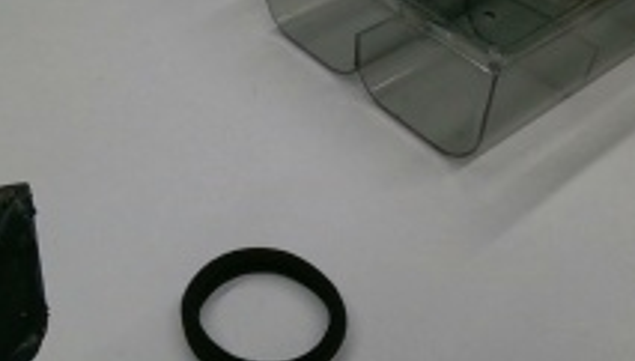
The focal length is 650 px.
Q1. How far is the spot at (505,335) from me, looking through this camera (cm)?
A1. 18.4 cm

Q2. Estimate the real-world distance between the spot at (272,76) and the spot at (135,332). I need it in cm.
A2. 12.2 cm

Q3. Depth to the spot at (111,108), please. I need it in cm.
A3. 25.3 cm

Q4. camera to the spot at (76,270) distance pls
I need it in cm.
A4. 20.1 cm

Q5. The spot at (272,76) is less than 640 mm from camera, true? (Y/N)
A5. Y

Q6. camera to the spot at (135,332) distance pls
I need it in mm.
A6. 186 mm

